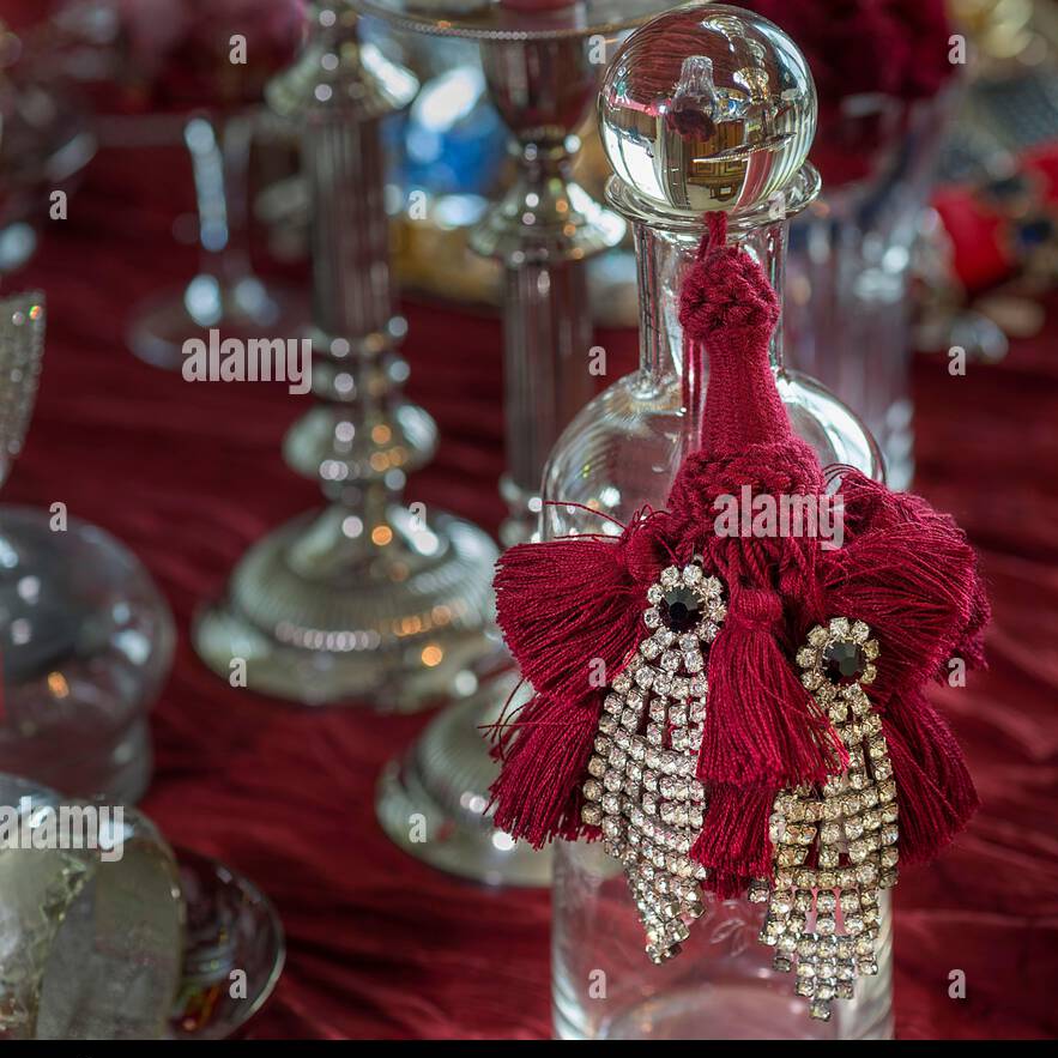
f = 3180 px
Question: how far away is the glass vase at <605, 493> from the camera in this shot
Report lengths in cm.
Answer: Roughly 82.5 centimeters

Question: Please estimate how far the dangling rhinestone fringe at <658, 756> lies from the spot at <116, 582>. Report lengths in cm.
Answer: Roughly 27.8 centimeters

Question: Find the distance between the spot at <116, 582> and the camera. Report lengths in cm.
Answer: Roughly 99.3 centimeters

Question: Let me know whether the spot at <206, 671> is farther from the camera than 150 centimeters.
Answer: No

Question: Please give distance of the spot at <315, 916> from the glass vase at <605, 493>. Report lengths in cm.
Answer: Roughly 21.3 centimeters

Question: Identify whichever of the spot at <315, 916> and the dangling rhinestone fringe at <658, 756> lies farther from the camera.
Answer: The spot at <315, 916>

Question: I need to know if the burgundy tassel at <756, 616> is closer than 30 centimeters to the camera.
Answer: No

